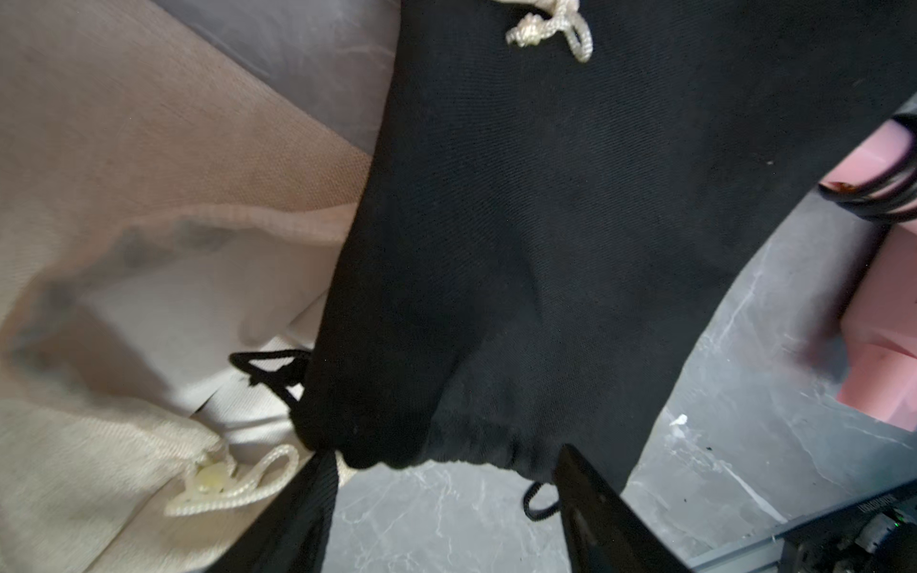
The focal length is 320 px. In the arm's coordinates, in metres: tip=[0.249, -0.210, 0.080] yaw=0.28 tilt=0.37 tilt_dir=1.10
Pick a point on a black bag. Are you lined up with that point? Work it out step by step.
Black bag: at (545, 224)
Spot straight below the gripper: (420, 379)
Offset right in the image ≈ 0.055 m
Offset up in the image ≈ 0.063 m
Image right, in the arm's axes = (cos(yaw), sin(yaw)) = (cos(0.28), sin(0.28)) = (0.961, 0.276)
Image up, in the arm's axes = (-sin(yaw), cos(yaw)) = (-0.276, 0.961)
Move = offset right × image right + offset up × image up = 0.055 × (0.961, 0.276) + 0.063 × (-0.276, 0.961) = (0.035, 0.076) m
Goal = tip + move = (0.249, -0.210) + (0.035, 0.076) = (0.284, -0.134) m
Length of the move = √(0.035² + 0.076²) = 0.084 m
Lined up (within 0.02 m)? 0.084 ≥ 0.02, so no
